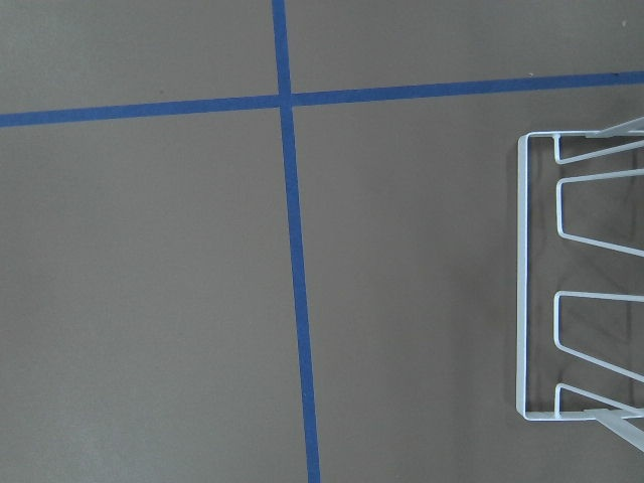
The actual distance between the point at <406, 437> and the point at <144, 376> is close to 22.3 centimetres.
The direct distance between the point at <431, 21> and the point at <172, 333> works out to 32.8 centimetres.
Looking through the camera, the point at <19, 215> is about 37.8 centimetres away.
